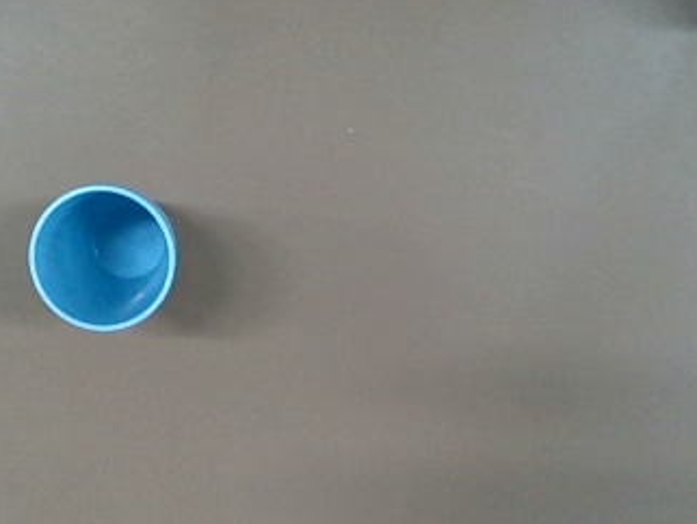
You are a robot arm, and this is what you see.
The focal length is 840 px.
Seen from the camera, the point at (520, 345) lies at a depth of 0.585 meters.
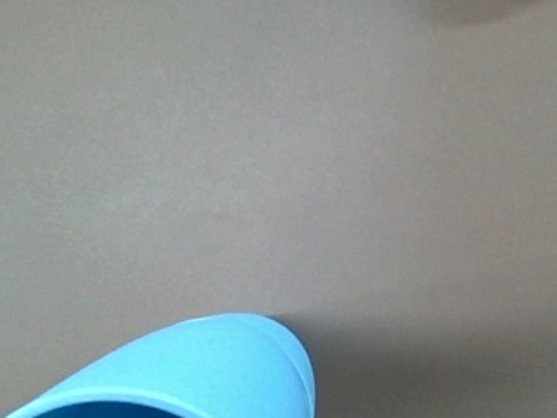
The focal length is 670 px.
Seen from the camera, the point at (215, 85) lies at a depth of 0.370 meters.
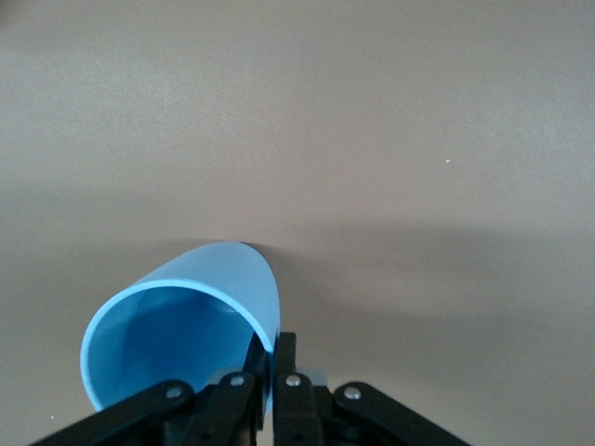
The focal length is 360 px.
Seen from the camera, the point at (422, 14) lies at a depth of 0.216 meters.
